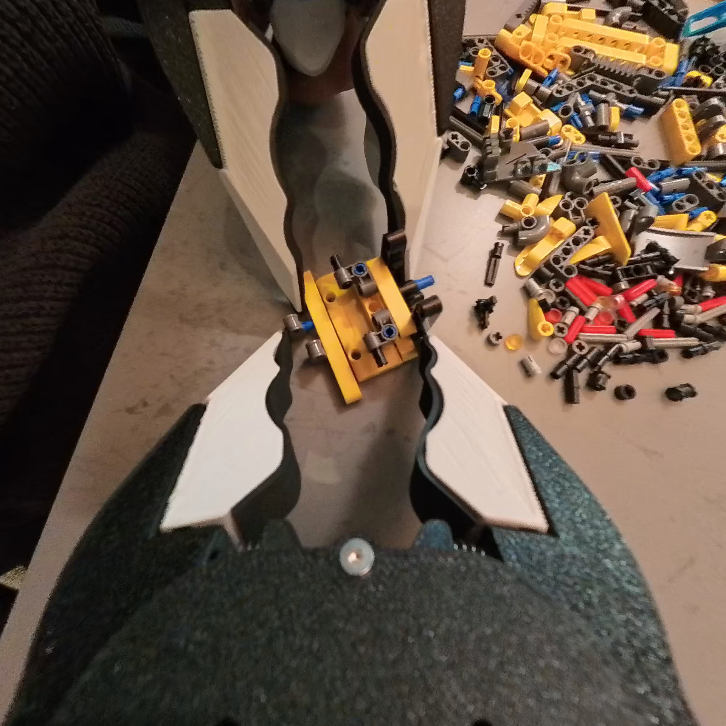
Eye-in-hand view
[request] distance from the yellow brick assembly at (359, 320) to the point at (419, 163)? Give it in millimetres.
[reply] Roughly 69 millimetres in a straight line.
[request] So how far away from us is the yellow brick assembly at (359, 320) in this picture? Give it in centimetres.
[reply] It's 14.9 centimetres away.
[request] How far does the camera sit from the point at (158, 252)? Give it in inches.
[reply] It's 6.5 inches away.
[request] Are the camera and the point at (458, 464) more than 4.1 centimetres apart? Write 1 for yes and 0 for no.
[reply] 1
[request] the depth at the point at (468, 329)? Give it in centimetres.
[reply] Its depth is about 15.8 centimetres.
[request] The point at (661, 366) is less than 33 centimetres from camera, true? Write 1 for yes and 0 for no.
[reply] 1
